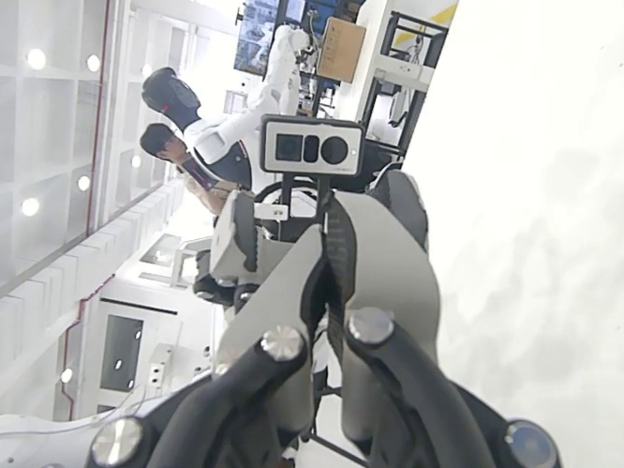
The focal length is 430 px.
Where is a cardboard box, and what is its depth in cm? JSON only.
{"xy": [343, 38], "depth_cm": 171.9}
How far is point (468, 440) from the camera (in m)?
0.07
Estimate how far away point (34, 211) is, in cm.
445.8
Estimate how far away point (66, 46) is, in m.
4.37
